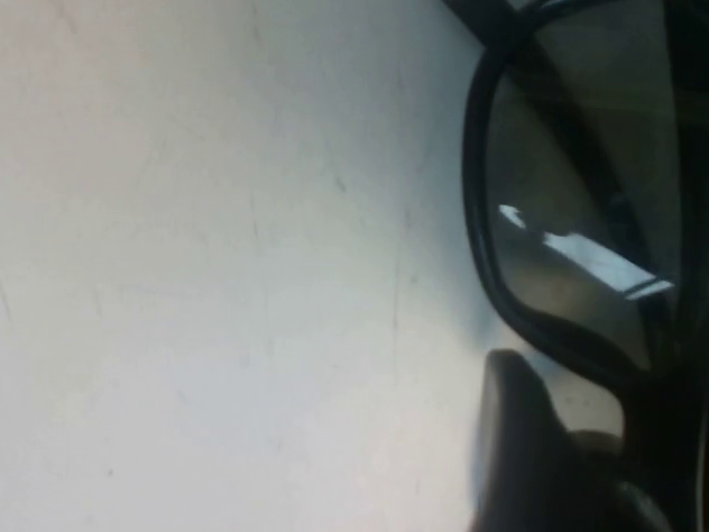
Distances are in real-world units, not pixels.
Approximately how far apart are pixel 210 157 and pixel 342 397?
0.183ft

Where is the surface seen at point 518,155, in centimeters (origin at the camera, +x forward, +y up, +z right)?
(11.7, 1.9, 2.8)

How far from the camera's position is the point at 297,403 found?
144 millimetres

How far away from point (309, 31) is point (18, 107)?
0.183 feet

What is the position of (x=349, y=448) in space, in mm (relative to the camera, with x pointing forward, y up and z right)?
(147, -39, -1)

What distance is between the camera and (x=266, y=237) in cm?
13.2

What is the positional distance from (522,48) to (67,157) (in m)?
0.084

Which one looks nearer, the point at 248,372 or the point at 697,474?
the point at 697,474

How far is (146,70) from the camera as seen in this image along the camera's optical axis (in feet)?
0.404

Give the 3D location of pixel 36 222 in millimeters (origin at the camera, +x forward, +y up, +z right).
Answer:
(134, 8, -62)

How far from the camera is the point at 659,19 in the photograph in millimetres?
108

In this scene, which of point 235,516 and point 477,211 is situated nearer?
point 477,211

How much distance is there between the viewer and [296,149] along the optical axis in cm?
12.6

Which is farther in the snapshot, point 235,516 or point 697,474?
point 235,516

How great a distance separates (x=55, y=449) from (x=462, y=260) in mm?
99

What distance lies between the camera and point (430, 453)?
146mm

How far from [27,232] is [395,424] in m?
0.084

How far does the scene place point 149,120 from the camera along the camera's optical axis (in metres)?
0.126

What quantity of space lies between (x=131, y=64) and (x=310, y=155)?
3.5cm

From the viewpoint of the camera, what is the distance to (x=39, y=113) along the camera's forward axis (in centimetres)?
12.7

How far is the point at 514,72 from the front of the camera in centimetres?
11.3
